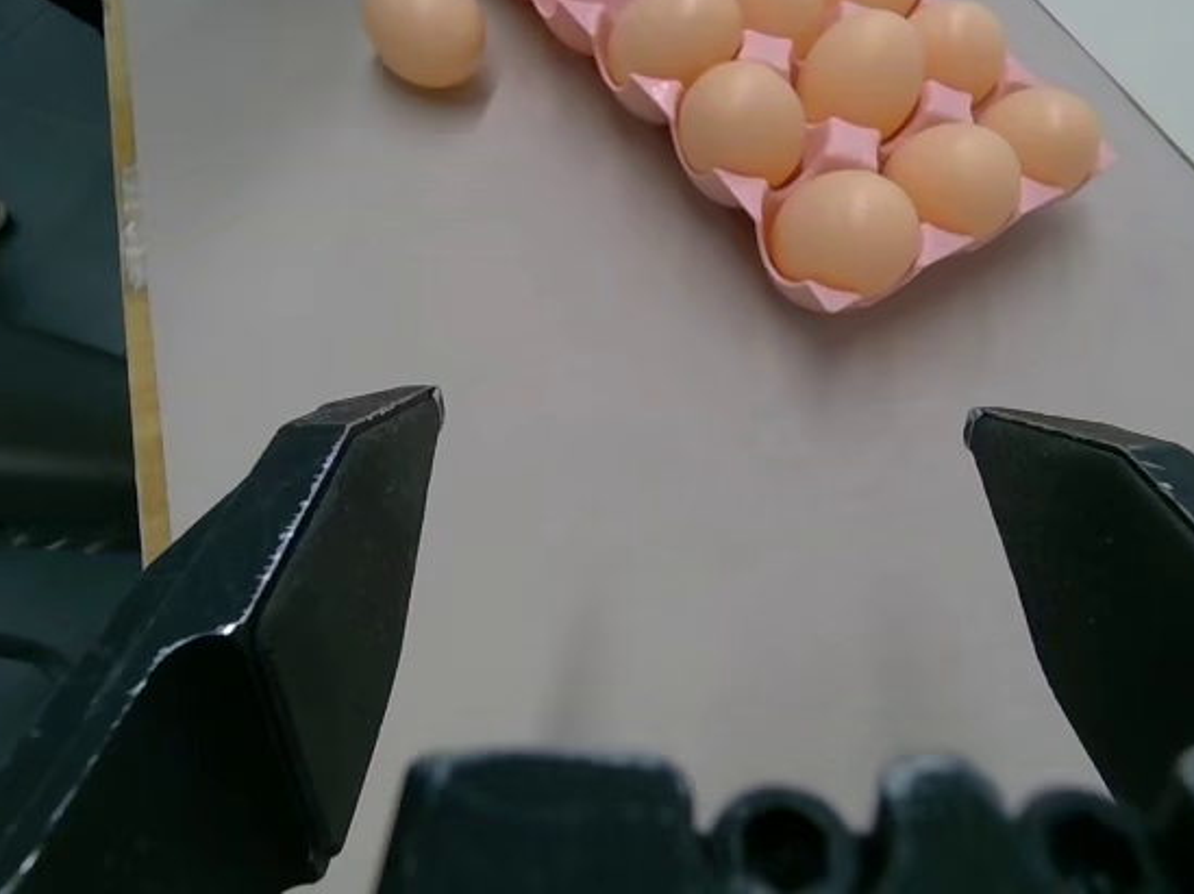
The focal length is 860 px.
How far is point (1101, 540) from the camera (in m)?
0.08
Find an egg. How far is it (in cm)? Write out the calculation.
Location: (847, 231)
Edges: (777, 213), (919, 246)
Span in pixels = √((919 − 777)² + (246 − 213)²) = 146 px
Real span ≈ 4.1 cm
Distance = focal length × real span / span in pixels = 860 × 4.1 / 146 = 24.2 cm
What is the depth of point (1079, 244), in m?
0.30
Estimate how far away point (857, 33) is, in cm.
28.0
